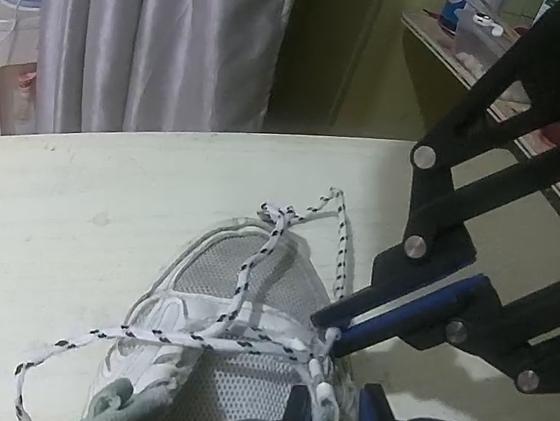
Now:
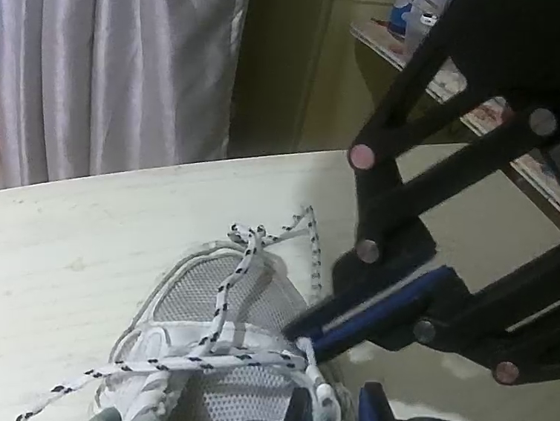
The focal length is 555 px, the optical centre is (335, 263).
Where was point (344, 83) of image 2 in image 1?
[388, 71]
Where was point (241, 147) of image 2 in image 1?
[277, 119]
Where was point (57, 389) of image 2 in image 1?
[61, 343]
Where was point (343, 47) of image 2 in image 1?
[391, 35]
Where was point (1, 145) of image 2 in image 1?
[38, 86]
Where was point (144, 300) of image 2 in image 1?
[166, 266]
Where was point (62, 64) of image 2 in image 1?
[110, 14]
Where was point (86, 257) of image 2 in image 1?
[111, 212]
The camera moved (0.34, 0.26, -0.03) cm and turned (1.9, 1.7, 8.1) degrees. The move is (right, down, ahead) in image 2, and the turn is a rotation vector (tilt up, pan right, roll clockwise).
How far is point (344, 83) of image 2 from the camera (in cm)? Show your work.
Match in image 1: (388, 71)
Lens distortion: too large to triangulate
Estimated depth ≈ 104.3 cm
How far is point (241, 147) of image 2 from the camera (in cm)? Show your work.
Match in image 1: (277, 119)
Lens distortion: small
Without the rotation = (277, 119) rotated by (-1.9, -1.7, -8.1) degrees = (242, 149)
Shift in y = 149 - 147 = 2 px, too small to triangulate
Estimated depth ≈ 111.9 cm
